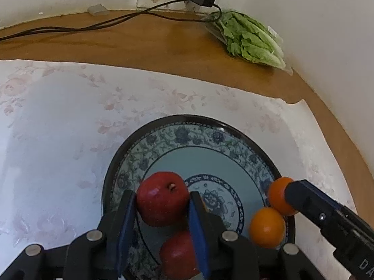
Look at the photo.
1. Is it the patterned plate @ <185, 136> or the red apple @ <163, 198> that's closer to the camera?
Should be the red apple.
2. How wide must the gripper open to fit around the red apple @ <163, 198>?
Probably around 3.0 centimeters.
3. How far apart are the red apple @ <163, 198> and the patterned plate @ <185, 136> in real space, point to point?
Looks like 9.3 centimeters.
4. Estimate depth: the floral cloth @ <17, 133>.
I'd say 14.6 centimeters.
